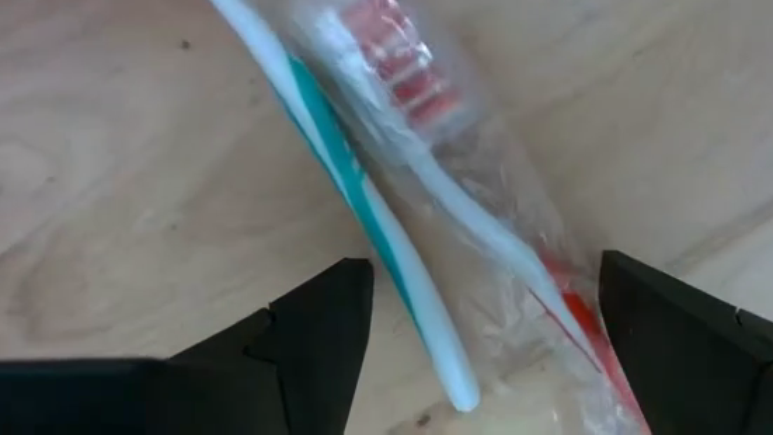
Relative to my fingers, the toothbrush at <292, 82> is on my left.
